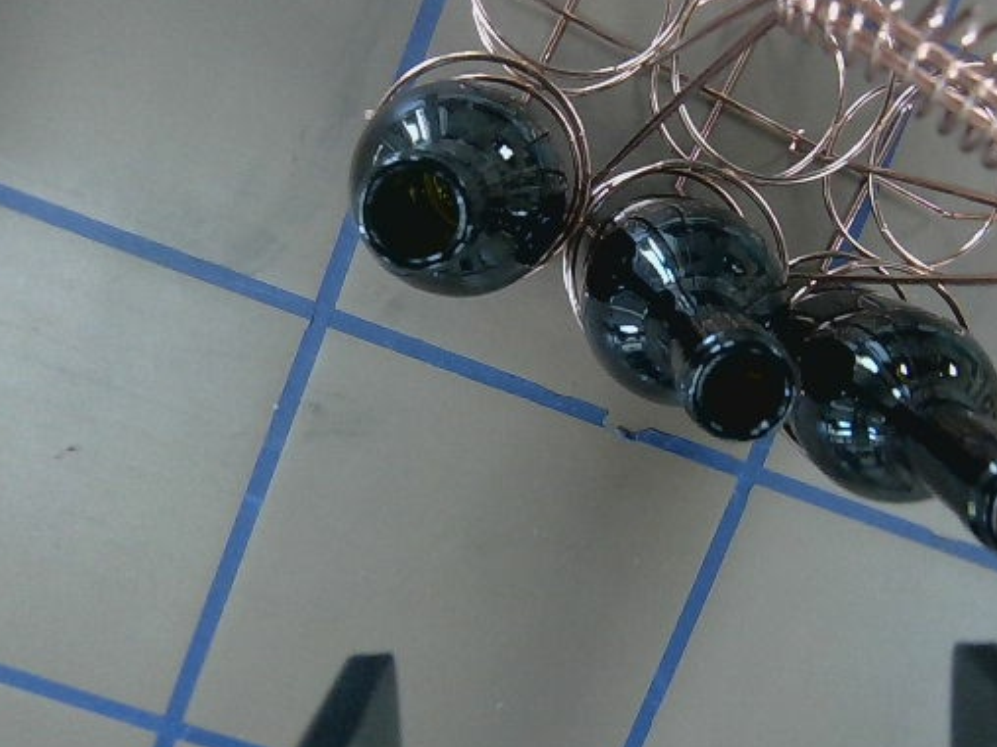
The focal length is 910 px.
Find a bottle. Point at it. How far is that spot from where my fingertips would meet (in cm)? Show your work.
Where the fingertips would meet: at (669, 668), depth ≈ 16.0 cm
Bottle: at (895, 416), depth ≈ 29.3 cm
Ahead = object depth − fingertip depth = 29.3 − 16.0 = 13.3 cm
Right of the fingertips ≈ 8.2 cm
Down from the fingertips ≈ -3.1 cm
Straight-line distance = √(ahead² + right² + down²) = √(13.3² + 8.2² + (-3.1)²) = 15.9 cm
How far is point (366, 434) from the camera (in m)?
0.465
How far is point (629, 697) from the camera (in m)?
0.497
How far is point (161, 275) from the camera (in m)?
0.447
